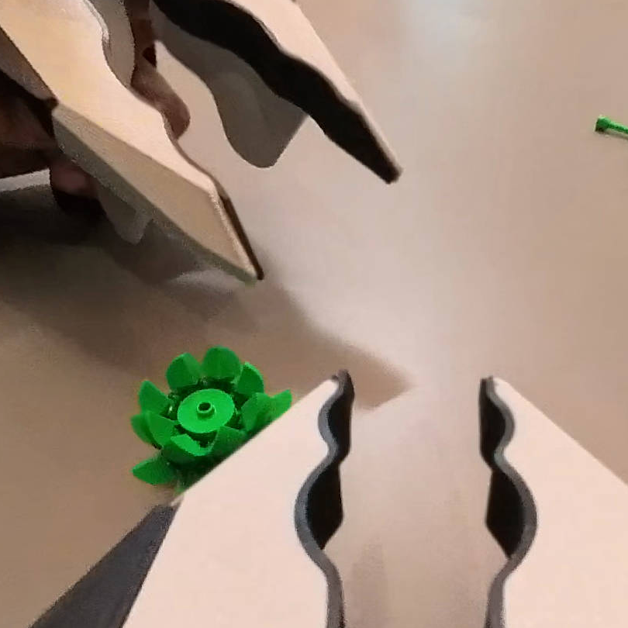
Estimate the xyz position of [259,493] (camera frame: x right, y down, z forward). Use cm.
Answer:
(-0.8, 2.8, 9.5)

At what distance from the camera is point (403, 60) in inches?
15.95

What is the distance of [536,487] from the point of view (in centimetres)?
9.0

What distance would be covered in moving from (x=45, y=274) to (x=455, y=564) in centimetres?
20.7

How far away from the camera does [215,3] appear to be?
227 mm

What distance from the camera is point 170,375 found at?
0.189 metres

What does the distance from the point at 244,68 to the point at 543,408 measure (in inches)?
6.12

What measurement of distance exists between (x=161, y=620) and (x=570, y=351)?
0.194 m

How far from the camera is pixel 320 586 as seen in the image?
0.076m

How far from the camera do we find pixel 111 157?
19.0 cm

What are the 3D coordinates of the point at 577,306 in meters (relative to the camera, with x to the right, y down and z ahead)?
(0.107, -0.003, 0.244)

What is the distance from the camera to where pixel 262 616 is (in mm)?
72

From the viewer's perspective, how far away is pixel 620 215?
11.18 inches

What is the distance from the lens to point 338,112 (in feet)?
0.722

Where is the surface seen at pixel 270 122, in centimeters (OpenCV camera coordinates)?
(-1.3, -6.6, 25.0)
